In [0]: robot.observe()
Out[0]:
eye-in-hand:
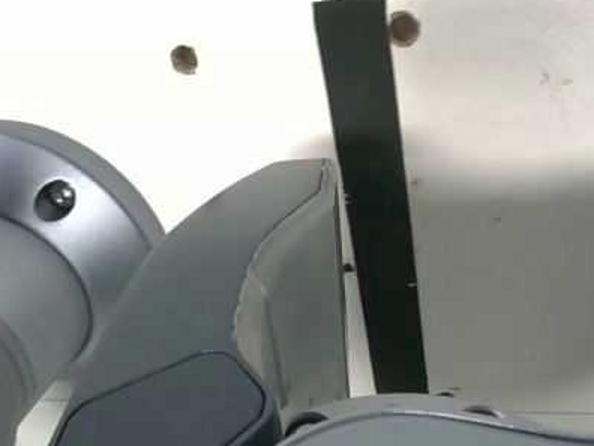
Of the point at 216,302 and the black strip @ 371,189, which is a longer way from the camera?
black strip @ 371,189

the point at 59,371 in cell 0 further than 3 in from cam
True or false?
true

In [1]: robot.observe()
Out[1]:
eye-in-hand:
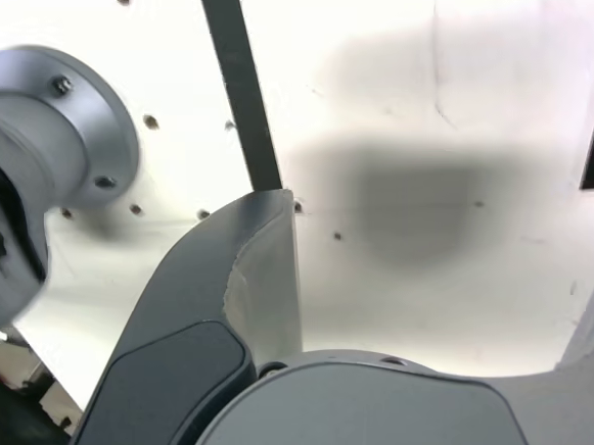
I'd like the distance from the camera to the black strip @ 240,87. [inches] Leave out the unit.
8.7

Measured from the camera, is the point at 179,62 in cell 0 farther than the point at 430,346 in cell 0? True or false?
false

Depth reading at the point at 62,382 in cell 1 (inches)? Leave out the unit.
17.1

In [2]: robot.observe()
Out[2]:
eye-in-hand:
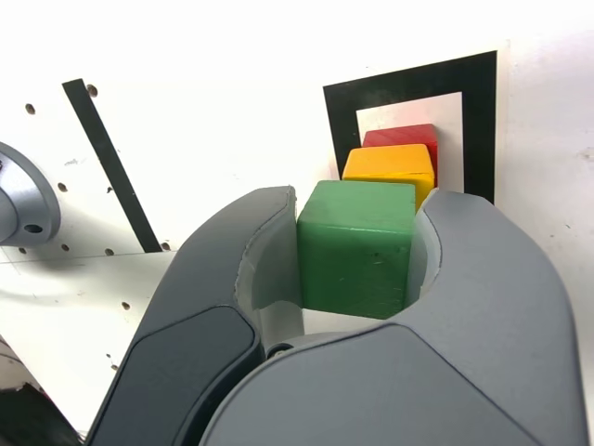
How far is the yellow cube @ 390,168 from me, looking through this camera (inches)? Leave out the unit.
6.4

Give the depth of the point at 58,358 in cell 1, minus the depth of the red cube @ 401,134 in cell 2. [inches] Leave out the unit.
7.7

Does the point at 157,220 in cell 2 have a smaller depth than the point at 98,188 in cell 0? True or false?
false

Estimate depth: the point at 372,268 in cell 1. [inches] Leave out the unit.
11.0

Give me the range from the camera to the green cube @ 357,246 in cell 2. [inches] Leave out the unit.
4.4

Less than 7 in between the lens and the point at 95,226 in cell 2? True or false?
false

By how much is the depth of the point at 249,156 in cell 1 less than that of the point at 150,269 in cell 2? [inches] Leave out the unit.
3.8

